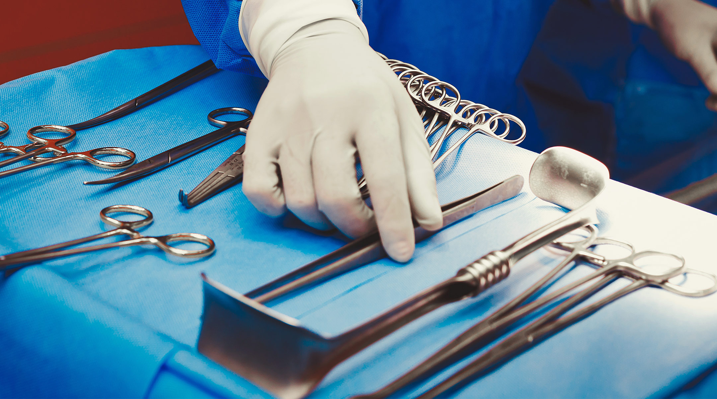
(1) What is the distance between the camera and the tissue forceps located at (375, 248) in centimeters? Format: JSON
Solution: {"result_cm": 33.8}
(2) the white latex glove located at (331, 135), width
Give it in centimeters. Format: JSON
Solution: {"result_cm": 11.5}
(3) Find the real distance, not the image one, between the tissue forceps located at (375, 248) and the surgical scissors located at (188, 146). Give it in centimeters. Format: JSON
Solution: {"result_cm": 18.0}
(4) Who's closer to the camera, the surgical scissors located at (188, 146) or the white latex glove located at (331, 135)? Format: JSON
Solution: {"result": "white latex glove"}
